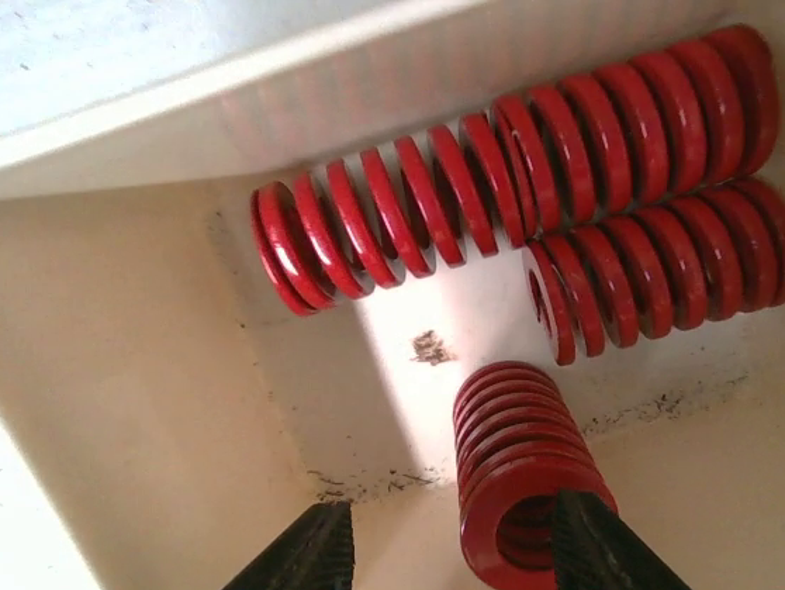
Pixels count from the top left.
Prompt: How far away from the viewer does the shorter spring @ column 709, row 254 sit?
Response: Estimated at 0.109 m.

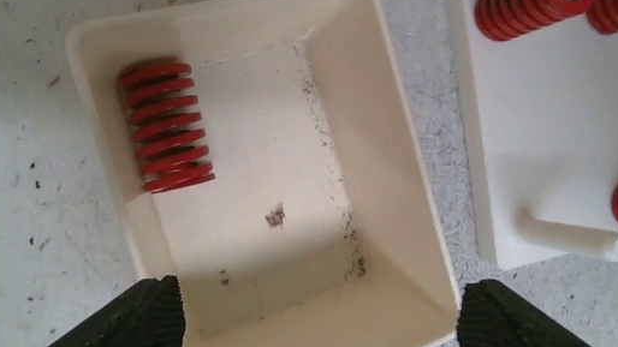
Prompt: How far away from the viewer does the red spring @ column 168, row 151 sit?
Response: Estimated at 0.194 m.

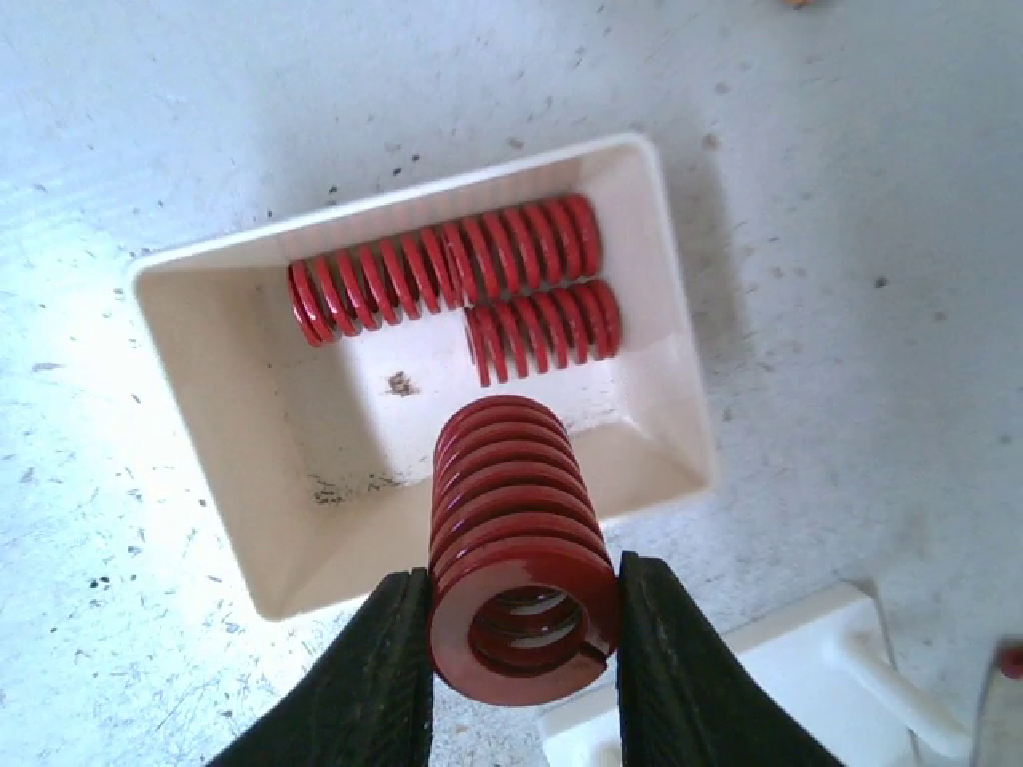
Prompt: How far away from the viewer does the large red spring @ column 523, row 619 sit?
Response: Estimated at 0.100 m.

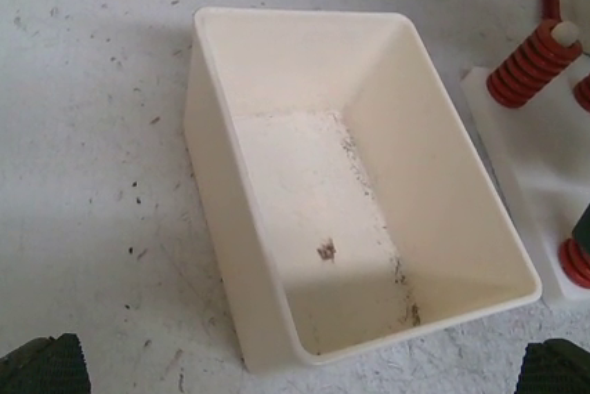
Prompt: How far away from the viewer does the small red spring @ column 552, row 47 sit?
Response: Estimated at 0.308 m.

